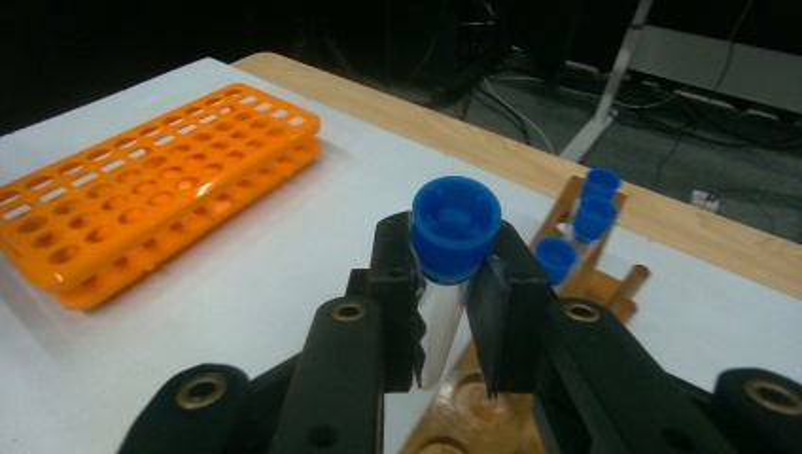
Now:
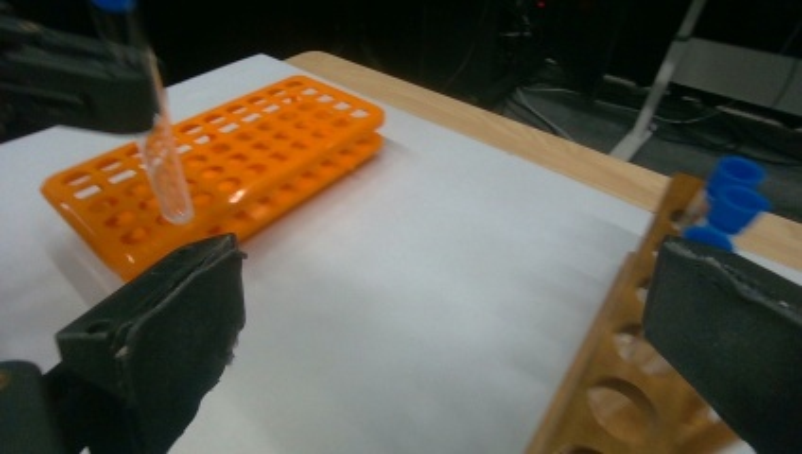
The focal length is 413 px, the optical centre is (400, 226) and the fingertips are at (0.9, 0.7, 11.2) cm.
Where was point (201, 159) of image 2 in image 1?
[134, 174]
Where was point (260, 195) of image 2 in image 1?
[194, 207]
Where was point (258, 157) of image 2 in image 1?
[191, 170]
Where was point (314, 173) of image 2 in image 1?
[251, 181]
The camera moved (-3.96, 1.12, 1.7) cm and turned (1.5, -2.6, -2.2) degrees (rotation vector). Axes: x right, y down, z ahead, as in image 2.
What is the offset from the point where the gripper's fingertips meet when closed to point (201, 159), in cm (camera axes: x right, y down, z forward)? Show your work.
Match in image 1: (134, 174)
Lens distortion: small
Without the rotation = (134, 174) rotated by (-1.5, 2.6, 2.2) degrees = (162, 177)
Disparity in x = 162 - 201 = -39 px
Pixels from centre = 162 - 400 = -238 px
Depth = (focal length · move right - pixels from centre · move ahead) / disparity = (413 · (-3.96) - (-238) · 1.7) / (-39) = (-1635.48 - (-404.6)) / (-39) = -1230.88 / (-39) = 31.6 cm
Right of the camera = (x - centre x) · depth / focal length = (201 - 400) · 31.6 / 413 = -15.2 cm
Down from the camera = (y - centre y) · depth / focal length = (159 - 226) · 31.6 / 413 = -5.1 cm
From the fingertips = (right, down, depth) - fingertips = (-15.2, -5.1, 31.6) - (0.9, 0.7, 11.2) = (-16.1, -5.8, 20.4) cm
Between the fingers? no
